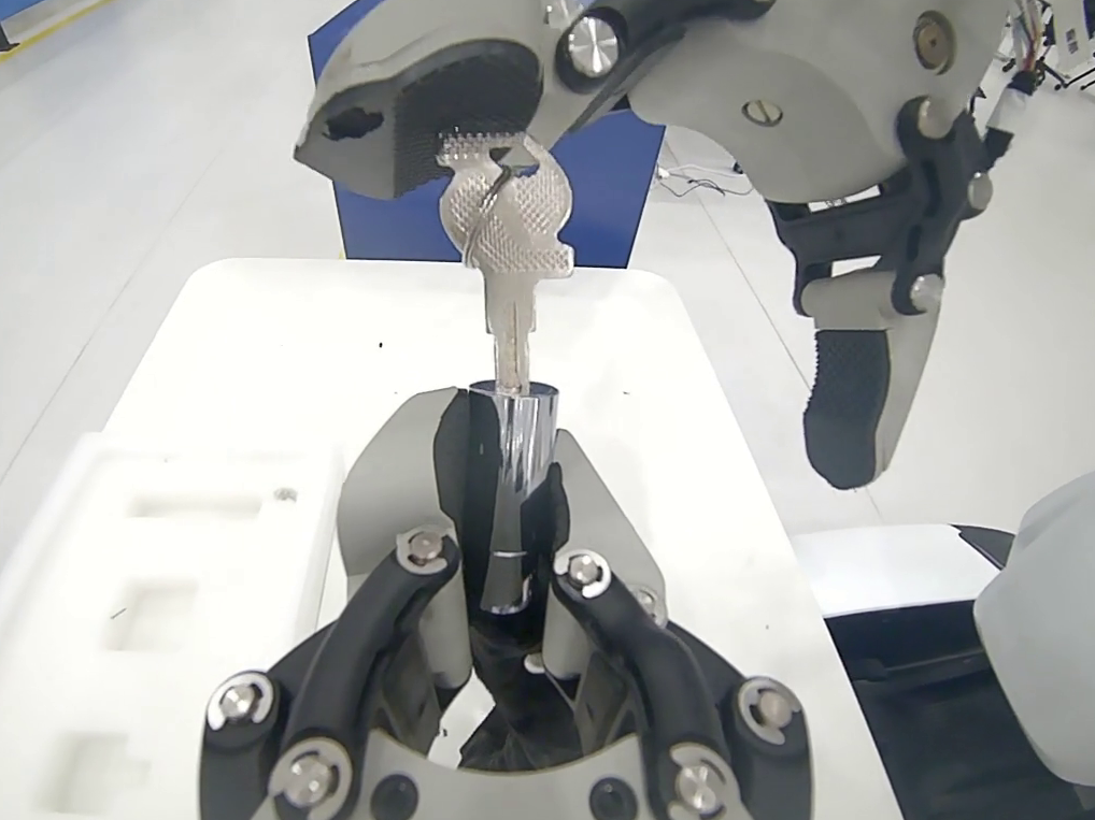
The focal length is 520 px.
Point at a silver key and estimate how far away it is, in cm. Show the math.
Position in the image: (500, 216)
Endpoints: (503, 136), (513, 391)
Apparent size = sqrt((513 - 503)^2 + (391 - 136)^2) = 255 px
Physical size: about 5.0 cm
Distance = focal length * physical size / apparent size = 520 * 5.0 / 255 = 10.2 cm
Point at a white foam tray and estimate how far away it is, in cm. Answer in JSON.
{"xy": [156, 574], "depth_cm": 34.4}
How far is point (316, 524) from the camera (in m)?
0.38
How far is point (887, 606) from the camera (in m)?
0.66
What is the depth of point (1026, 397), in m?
1.52
